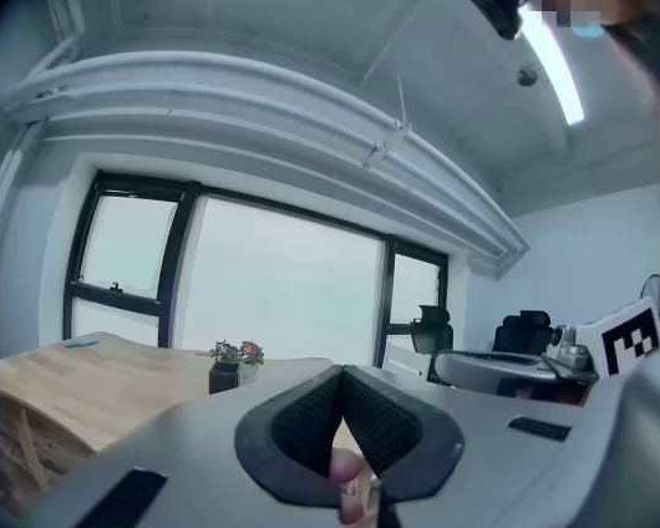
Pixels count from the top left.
1. In terms of distance to the camera, which is greater: the spot at pixel (365, 265) or the pen holder at pixel (223, 375)? Answer in JSON.
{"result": "spot at pixel (365, 265)"}
2. Length of the straight line joining the pen holder at pixel (223, 375) and the spot at pixel (316, 285)? Report lengths in m. Answer in JSON.
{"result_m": 1.05}
3. The spot at pixel (308, 273) from the spot at pixel (229, 138), distance? Report lengths in m. Answer in JSON.
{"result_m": 1.09}
4. camera to the spot at pixel (229, 138) longer than camera to the spot at pixel (421, 221)? Answer in JSON.
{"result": false}
5. Can you tell if the spot at pixel (433, 257) is more than 0.8 m away from the camera? Answer in JSON.
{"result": true}
6. Is it more than 0.7 m from the camera to the spot at pixel (351, 358)? Answer in JSON.
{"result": true}
7. What's the depth to the spot at pixel (308, 273)? Report lengths in m. Answer in JSON.
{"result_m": 1.46}
8. Judging from the image, how far is the spot at pixel (421, 221) from the spot at pixel (351, 358)? Report lengths in m. Answer in JSON.
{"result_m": 1.36}
